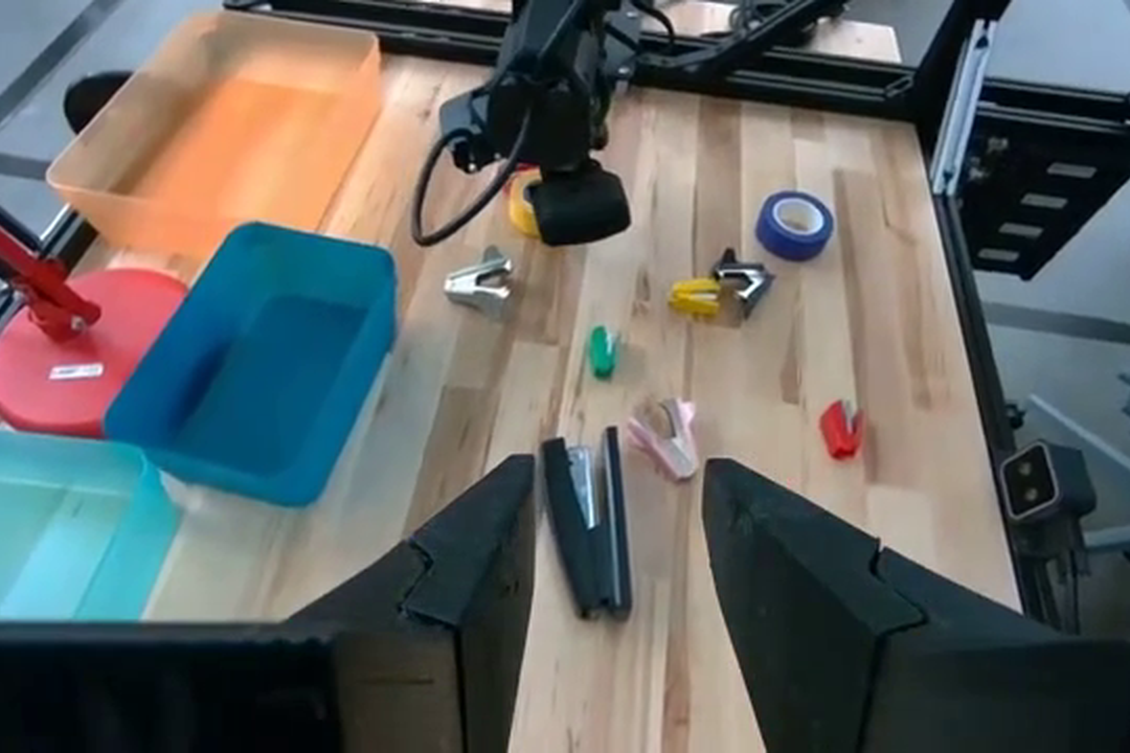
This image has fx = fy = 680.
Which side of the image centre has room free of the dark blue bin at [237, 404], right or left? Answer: right
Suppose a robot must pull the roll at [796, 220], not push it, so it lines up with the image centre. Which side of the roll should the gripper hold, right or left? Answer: left
